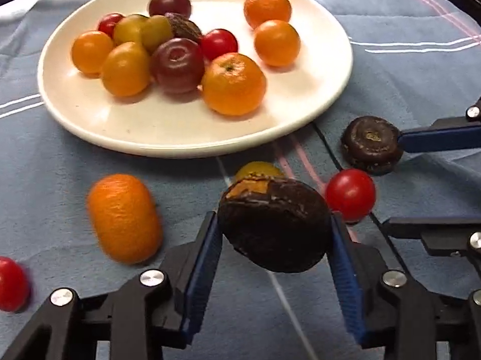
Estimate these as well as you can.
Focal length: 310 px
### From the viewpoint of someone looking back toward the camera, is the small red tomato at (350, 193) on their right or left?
Left.

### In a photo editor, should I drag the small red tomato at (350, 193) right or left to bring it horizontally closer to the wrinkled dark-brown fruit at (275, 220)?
Left.

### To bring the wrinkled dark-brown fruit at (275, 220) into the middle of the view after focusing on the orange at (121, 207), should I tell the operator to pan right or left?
Right.

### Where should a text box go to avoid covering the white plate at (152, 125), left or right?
Right.

